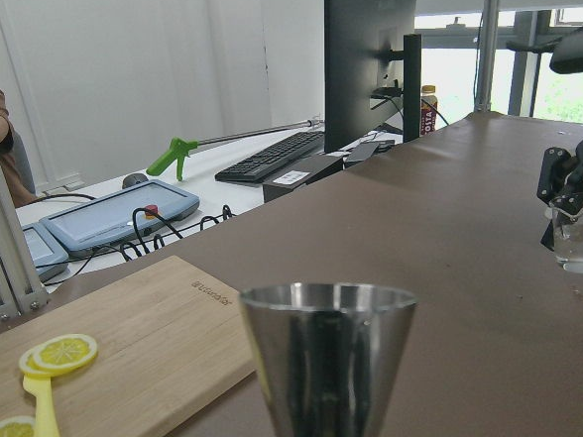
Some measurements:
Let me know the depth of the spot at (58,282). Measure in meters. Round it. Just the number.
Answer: 0.81
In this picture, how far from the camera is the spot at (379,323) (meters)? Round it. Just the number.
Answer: 0.11
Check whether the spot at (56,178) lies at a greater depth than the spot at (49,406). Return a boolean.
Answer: True
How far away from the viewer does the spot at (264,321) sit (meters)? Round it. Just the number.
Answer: 0.11
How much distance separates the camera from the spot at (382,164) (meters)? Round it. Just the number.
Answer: 0.96
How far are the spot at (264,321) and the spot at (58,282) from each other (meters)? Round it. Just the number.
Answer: 0.81
